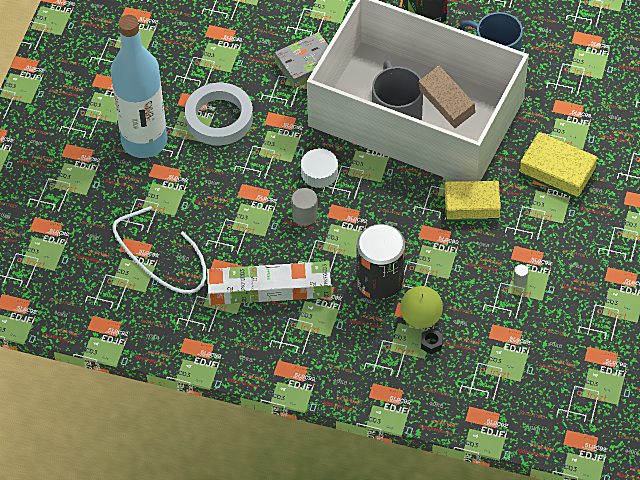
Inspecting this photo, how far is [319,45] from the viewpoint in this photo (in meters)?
3.610

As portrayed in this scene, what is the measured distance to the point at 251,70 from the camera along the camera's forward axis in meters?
3.617

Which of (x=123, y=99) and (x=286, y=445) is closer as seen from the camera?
(x=123, y=99)

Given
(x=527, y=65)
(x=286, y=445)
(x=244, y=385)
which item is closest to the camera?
(x=244, y=385)

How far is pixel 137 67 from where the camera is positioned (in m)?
3.347

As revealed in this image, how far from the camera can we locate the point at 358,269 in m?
3.329

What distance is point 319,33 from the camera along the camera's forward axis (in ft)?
11.890

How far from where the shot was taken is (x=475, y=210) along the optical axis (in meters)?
3.418

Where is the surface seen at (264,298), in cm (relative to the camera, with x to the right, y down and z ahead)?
(-8.6, 9.1, 335.7)

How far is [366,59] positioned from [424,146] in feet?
0.819

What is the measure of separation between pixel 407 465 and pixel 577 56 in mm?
878

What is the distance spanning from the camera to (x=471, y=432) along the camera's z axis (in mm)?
3234

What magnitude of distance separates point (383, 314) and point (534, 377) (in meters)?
0.255

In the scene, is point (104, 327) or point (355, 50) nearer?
point (104, 327)

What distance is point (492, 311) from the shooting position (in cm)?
335.0

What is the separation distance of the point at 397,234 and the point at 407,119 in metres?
0.214

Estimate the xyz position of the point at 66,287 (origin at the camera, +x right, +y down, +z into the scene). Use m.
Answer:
(-0.397, 0.074, 3.385)

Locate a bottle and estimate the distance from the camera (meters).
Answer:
[138,94], 3.380 meters
